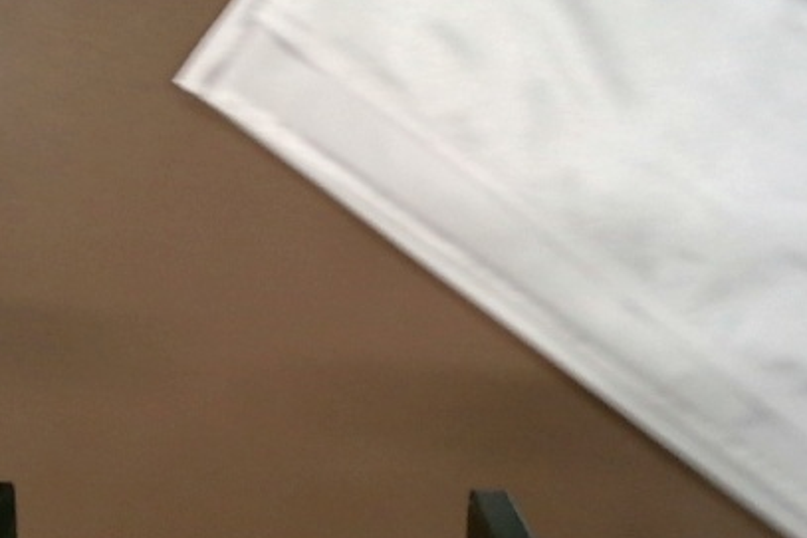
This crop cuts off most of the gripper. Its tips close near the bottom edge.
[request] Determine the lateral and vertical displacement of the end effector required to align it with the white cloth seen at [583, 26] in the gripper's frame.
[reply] The alignment correction needed for the white cloth seen at [583, 26] in the gripper frame is 13.4 cm to the right and 13.6 cm up.
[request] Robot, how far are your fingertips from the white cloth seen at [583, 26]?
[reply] From the fingertips, the distance to the white cloth seen at [583, 26] comes to 25.8 cm.
